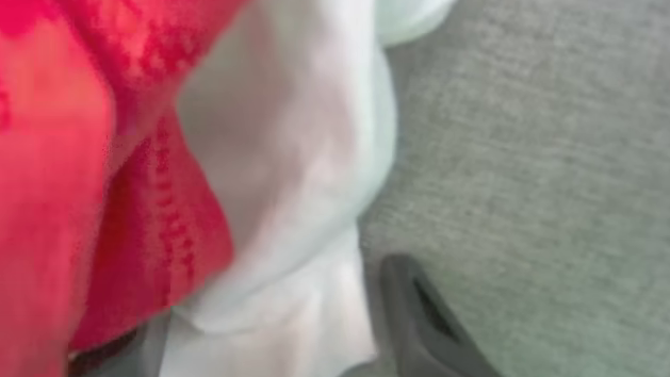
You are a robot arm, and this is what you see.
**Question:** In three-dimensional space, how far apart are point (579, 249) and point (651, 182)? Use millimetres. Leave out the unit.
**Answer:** 16

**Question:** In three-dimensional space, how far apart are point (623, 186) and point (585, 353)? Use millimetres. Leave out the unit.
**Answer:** 29

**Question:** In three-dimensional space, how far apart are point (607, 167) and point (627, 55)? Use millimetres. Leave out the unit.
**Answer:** 19

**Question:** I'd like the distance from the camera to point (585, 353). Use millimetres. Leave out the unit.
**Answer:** 90

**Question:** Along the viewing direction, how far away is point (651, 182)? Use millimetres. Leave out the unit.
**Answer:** 93

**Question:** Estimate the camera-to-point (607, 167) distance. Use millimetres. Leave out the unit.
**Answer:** 93

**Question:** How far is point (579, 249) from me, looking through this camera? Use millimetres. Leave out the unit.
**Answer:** 92

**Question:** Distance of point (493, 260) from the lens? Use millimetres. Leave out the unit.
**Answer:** 92

